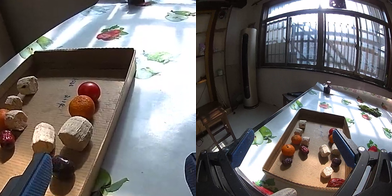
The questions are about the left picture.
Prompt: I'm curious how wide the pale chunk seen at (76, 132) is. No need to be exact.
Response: Around 3 cm across.

